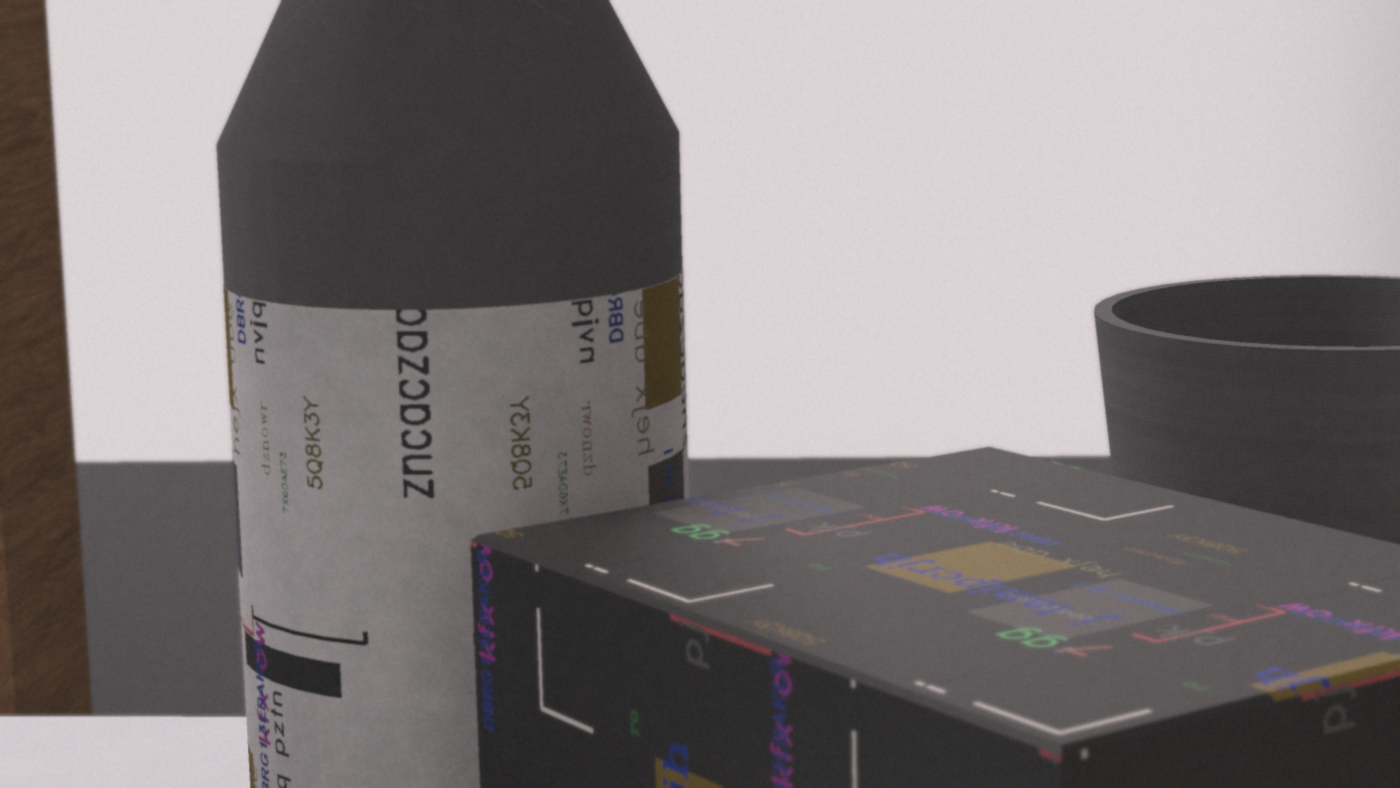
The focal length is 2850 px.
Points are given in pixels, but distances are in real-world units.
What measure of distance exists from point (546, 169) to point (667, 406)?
43 millimetres

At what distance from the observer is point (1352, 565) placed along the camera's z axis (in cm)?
34.3

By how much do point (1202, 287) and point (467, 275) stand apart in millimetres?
174

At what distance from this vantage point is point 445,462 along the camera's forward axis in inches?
15.33

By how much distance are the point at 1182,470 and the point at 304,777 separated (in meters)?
0.150

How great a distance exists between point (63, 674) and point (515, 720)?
9.487 feet

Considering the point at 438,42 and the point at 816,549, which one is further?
the point at 438,42

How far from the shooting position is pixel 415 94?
384mm

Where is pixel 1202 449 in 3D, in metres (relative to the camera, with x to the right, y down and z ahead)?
(0.080, 0.009, 0.454)

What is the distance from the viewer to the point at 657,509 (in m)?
0.381

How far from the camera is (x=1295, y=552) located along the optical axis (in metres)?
0.350

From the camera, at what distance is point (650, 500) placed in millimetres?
406

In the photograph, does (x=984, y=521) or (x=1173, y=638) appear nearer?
(x=1173, y=638)

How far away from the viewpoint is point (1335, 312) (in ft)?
1.684

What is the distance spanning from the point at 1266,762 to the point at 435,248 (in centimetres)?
14.3

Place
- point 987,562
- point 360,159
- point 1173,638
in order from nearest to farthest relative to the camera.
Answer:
point 1173,638 < point 987,562 < point 360,159

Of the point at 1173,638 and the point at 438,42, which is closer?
the point at 1173,638

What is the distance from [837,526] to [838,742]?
0.215 feet

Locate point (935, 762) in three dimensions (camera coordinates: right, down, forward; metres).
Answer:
(0.024, 0.038, 0.293)

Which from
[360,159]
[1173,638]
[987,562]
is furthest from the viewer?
[360,159]

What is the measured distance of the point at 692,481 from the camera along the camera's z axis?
4.780 metres

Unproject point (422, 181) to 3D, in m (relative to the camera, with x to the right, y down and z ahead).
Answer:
(-0.037, -0.028, 0.382)

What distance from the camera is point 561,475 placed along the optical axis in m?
0.394
